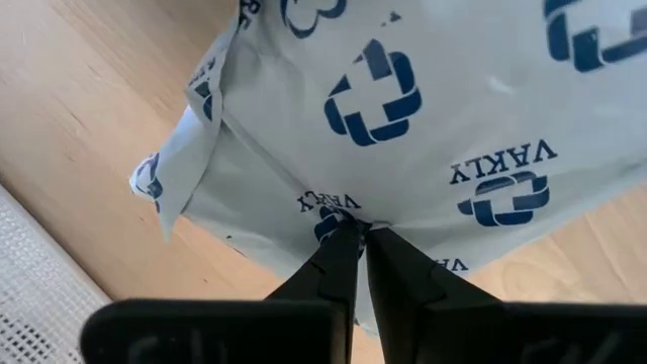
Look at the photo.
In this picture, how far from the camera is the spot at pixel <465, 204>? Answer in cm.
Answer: 9.8 centimeters
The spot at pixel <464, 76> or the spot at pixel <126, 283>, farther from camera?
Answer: the spot at pixel <126, 283>
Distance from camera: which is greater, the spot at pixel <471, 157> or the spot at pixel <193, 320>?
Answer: the spot at pixel <471, 157>
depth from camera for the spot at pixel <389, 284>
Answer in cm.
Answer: 8.2 centimeters
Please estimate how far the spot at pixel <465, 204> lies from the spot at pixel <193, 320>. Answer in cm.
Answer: 8.5 centimeters
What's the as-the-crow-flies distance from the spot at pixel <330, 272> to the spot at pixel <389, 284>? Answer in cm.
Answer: 1.9 centimeters
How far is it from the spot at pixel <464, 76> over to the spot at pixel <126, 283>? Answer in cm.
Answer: 17.5 centimeters
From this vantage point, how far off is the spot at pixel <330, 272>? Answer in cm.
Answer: 7.2 centimeters
